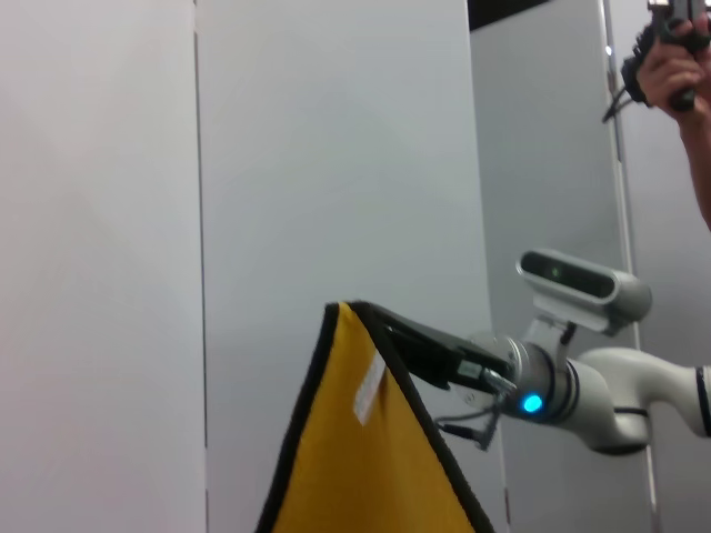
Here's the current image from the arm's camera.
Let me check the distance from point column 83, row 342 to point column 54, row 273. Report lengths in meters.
~0.078 meters
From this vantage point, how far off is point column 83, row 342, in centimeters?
I'd say 69.0 centimeters.
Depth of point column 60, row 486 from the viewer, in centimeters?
Somewhere near 63.6 centimeters.
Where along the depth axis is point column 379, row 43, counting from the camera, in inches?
It's 35.9 inches away.
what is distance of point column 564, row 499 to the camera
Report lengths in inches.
About 49.7 inches from the camera.
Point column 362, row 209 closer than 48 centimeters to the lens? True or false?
False
